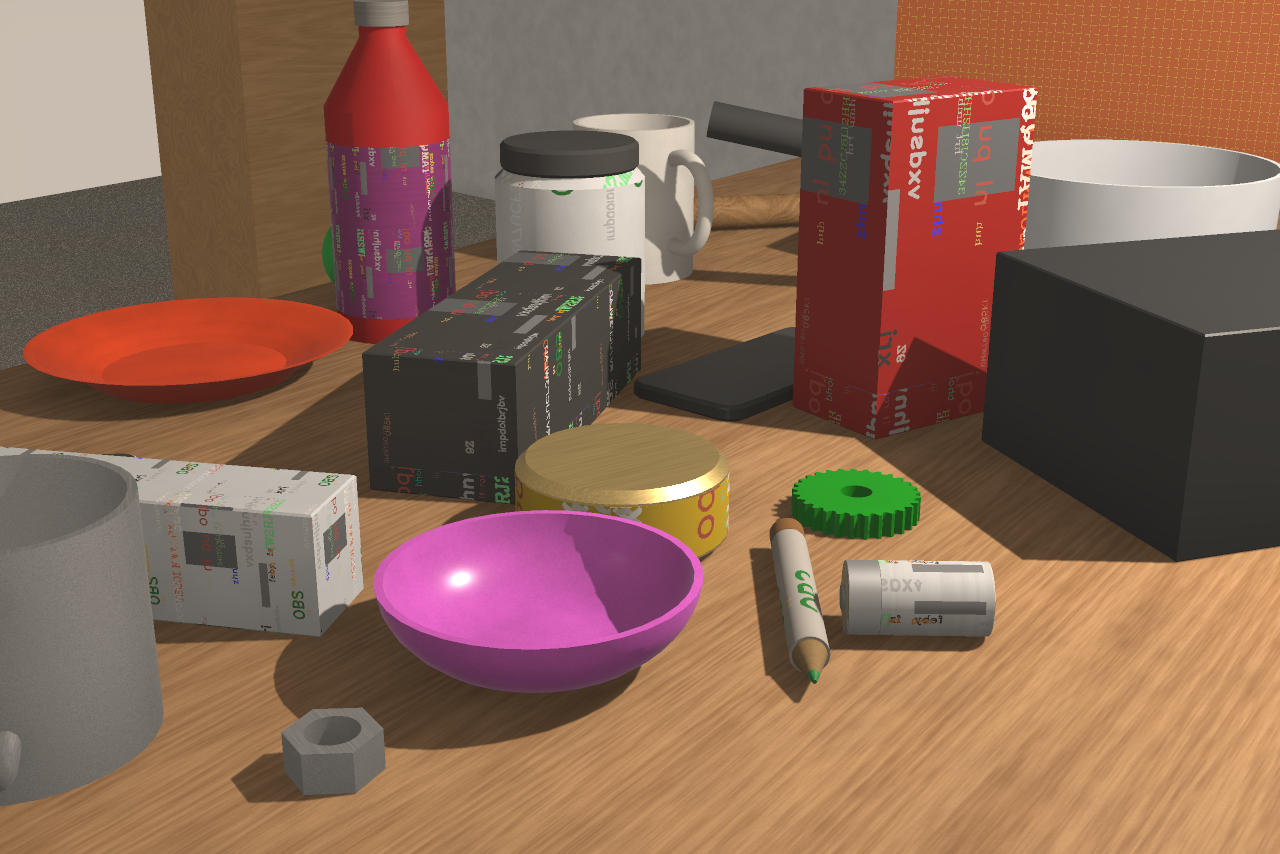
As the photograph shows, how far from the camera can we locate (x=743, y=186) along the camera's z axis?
134.8 centimetres

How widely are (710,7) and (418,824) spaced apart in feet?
14.383

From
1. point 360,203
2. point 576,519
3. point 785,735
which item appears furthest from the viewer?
point 360,203

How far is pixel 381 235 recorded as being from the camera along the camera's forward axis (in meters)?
0.855

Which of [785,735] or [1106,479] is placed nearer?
[785,735]

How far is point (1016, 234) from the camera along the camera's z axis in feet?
2.433

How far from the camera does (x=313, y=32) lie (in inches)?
121.86

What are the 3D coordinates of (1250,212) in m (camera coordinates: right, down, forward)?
(0.336, -0.118, 0.842)

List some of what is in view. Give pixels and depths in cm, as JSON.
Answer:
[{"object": "bowl", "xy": [538, 598], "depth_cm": 54.9}, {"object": "box", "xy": [905, 245], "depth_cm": 70.0}]

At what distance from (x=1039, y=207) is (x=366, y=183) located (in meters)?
0.377

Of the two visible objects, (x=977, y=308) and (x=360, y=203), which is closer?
(x=977, y=308)

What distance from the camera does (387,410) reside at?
648 mm

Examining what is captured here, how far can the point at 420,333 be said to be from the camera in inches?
26.36

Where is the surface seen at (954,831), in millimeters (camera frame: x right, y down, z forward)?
(87, 112, 423)

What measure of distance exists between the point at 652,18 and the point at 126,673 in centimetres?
451.7

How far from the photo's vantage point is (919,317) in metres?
0.719

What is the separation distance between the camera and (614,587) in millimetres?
547

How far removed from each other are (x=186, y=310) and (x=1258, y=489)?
1.925 ft
